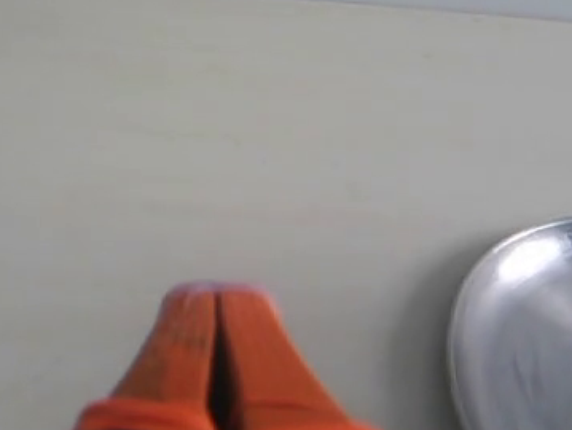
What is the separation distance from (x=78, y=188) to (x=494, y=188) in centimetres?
25.2

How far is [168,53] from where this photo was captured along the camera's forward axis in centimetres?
57.1

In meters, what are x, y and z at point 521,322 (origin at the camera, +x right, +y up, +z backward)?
(0.117, -0.053, -0.414)

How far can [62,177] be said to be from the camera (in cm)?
45.4

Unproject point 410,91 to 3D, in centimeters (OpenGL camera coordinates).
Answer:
(8.9, 8.9, -57.1)

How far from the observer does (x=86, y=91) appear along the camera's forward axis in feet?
1.71

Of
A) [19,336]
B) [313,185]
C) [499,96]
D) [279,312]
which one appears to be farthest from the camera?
[499,96]

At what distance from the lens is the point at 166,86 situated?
21.22 inches

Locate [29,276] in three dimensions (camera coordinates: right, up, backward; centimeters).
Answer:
(-13.1, -3.2, -39.6)

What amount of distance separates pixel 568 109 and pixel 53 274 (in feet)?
1.25

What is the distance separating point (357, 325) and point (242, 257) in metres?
0.07

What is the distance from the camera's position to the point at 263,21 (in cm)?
62.6

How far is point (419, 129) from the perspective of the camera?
53.7cm

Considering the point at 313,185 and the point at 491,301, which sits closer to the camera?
the point at 491,301

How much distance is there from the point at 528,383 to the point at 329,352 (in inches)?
3.64

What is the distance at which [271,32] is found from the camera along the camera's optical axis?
61.4 cm

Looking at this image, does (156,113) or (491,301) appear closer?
(491,301)

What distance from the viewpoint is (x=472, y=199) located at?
487mm

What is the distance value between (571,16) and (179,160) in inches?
15.58

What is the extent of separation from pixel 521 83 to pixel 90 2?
1.120ft

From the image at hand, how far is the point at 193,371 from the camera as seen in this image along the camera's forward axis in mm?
92

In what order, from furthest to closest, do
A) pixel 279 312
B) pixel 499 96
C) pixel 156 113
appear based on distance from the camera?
pixel 499 96 > pixel 156 113 > pixel 279 312
